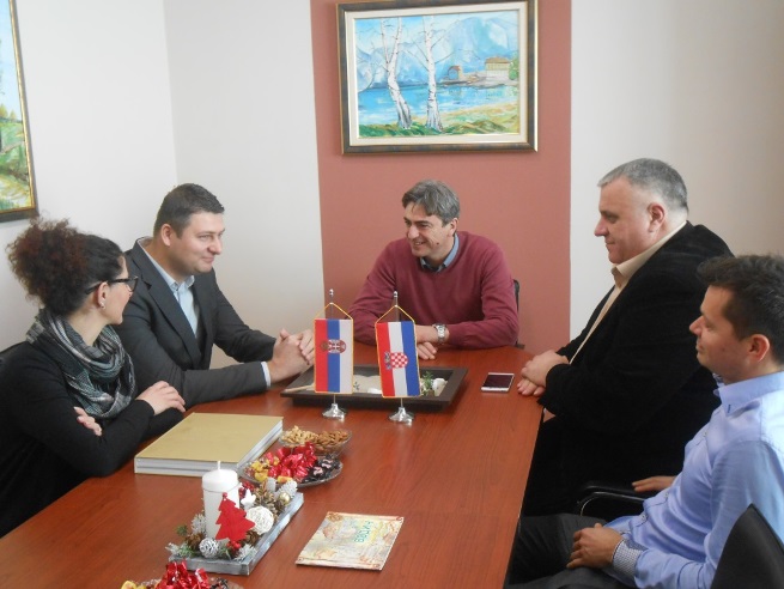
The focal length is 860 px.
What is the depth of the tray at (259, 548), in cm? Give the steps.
Opposite edges: (173, 560), (303, 495)
True size ≈ 26.1 cm
Size in pixels = √((303 − 173)² + (560 − 495)²) = 145 px
Distance = focal length × true size ÷ size in pixels = 860 × 26.1 ÷ 145 = 154.8 cm
